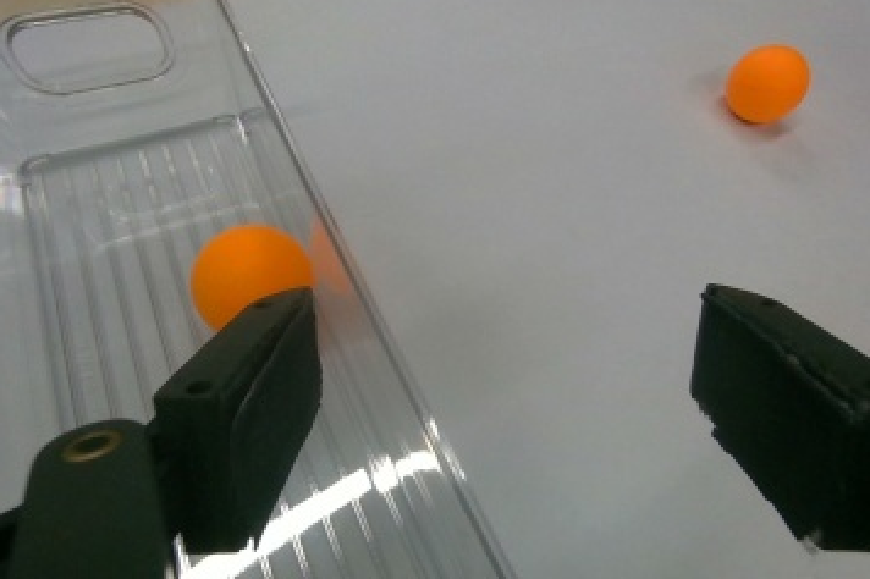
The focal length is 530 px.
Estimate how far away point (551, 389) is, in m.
0.20
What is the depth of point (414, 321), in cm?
20.9
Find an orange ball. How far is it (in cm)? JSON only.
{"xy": [768, 79], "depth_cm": 27.4}
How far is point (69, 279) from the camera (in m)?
0.20
